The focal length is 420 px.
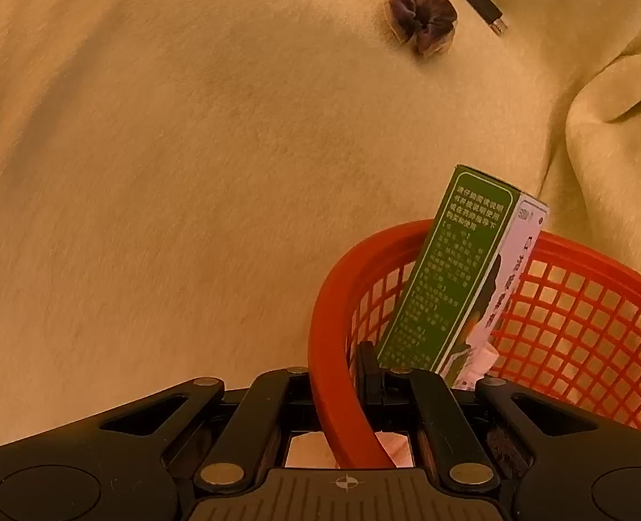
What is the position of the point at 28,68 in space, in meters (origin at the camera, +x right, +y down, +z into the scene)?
(-0.167, -0.106, 0.181)

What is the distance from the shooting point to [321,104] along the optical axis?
249 mm

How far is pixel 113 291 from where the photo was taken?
19.4 cm

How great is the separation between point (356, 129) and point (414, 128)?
0.04 metres

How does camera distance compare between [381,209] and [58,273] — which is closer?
[58,273]

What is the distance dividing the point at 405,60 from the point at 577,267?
0.629 feet

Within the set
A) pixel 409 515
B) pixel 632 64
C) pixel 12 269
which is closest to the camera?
pixel 409 515

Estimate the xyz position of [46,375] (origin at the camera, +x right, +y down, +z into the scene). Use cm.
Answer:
(-13.6, 5.8, 17.4)

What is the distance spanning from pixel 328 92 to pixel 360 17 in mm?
69

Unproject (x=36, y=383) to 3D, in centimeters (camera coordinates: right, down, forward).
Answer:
(-14.1, 6.2, 17.1)

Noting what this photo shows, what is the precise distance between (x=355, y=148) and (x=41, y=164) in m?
0.18

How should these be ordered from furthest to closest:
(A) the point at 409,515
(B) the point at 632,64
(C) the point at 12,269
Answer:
(B) the point at 632,64 → (C) the point at 12,269 → (A) the point at 409,515

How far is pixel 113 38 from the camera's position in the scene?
20.2 cm

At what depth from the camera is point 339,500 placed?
2.14 inches

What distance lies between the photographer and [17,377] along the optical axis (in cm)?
16.7

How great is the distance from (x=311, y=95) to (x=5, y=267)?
200 mm

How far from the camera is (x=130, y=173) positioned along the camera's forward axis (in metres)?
0.20

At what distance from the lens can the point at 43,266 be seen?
0.18 metres

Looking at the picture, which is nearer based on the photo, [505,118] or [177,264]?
[177,264]

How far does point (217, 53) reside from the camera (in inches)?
8.88

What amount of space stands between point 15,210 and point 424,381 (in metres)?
0.21

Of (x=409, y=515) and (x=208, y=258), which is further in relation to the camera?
(x=208, y=258)

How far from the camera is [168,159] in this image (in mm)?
212
